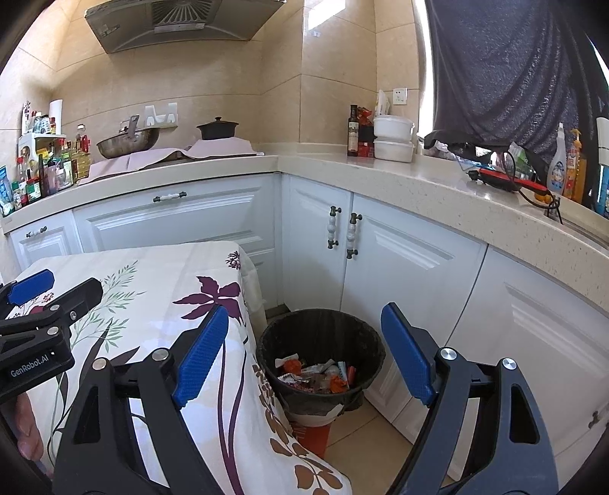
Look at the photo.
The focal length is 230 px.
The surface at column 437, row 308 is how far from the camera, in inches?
The surface at column 437, row 308 sits about 16 in away.
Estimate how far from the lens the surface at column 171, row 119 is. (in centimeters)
I'd estimate 95 cm.
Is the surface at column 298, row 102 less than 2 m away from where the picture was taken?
Yes
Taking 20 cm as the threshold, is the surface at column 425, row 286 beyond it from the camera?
Yes
